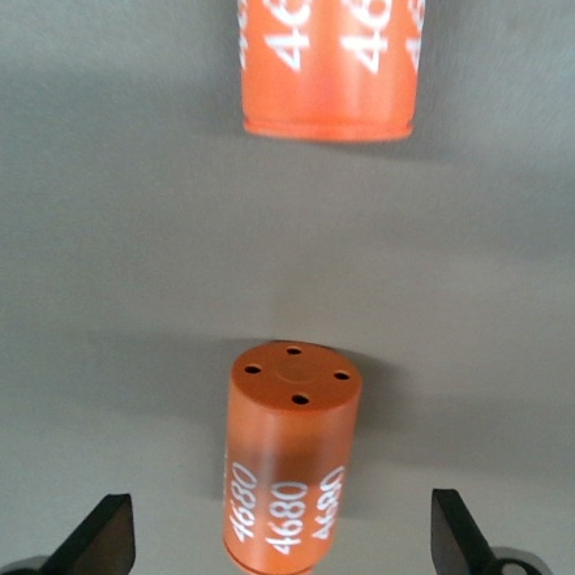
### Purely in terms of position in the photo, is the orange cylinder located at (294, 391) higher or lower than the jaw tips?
Higher

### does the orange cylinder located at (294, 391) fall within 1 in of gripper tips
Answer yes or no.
No

